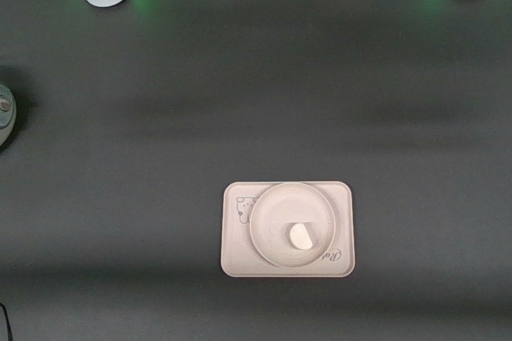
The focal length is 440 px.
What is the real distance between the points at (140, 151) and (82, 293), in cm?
35.0
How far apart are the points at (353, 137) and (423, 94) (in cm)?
21.6
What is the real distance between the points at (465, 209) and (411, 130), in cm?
22.2
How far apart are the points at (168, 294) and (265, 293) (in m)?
0.218
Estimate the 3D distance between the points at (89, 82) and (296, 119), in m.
0.571
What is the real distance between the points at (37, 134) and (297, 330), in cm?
81.2
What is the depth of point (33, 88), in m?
1.185
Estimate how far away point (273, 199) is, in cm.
104.9
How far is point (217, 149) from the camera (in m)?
1.104
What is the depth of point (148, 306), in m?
0.982
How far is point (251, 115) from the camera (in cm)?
113.3
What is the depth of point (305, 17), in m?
1.213
